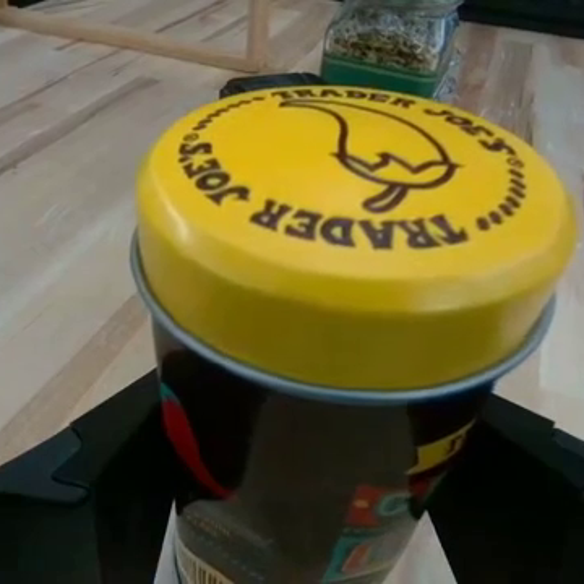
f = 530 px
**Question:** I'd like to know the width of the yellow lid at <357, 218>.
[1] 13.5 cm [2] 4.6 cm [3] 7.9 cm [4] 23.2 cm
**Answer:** [2]

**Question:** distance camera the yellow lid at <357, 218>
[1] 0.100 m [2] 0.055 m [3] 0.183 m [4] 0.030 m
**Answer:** [2]

